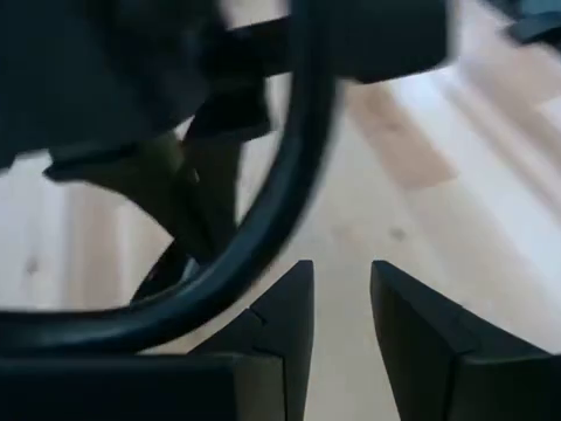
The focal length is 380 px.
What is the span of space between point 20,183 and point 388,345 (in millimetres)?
317

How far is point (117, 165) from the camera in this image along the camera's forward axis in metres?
0.12

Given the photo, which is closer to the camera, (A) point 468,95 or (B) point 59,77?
(B) point 59,77

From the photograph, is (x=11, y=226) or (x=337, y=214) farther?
(x=11, y=226)

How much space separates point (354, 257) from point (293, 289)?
0.14 meters

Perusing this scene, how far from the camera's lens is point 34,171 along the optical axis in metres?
0.31

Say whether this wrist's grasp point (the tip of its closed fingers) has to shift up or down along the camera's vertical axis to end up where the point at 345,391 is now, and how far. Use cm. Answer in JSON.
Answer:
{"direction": "down", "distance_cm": 6.6}

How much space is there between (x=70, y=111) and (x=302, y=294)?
5.5cm

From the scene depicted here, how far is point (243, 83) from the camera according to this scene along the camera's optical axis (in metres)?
0.12

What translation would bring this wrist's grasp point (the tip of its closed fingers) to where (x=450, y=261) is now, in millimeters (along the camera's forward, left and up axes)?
(98, -77, -9)

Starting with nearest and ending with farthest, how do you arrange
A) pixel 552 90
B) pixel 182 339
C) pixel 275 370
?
pixel 275 370, pixel 182 339, pixel 552 90

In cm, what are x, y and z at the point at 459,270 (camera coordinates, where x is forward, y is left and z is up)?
(20.2, -10.0, -3.3)

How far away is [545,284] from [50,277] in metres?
0.29

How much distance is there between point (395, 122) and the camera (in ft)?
0.91

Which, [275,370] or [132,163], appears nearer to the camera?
[275,370]

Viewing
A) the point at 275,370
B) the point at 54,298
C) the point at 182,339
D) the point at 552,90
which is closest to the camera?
the point at 275,370

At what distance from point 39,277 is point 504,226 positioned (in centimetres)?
28.7

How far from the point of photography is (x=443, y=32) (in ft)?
0.34

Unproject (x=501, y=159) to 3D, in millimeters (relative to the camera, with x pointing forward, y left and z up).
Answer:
(241, -148, 34)

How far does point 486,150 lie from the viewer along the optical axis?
0.25 metres

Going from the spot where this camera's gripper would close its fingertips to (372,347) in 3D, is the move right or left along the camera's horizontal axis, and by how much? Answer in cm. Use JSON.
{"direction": "right", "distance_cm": 2.8}

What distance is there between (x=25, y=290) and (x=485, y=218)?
28.5 centimetres

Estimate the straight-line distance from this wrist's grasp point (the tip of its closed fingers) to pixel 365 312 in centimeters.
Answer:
10.0

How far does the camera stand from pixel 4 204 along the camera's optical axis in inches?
11.53

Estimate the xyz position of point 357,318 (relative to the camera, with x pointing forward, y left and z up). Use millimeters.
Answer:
(197, -41, -57)

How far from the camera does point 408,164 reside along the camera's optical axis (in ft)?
0.83

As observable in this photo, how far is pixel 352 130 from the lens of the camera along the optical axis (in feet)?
0.92
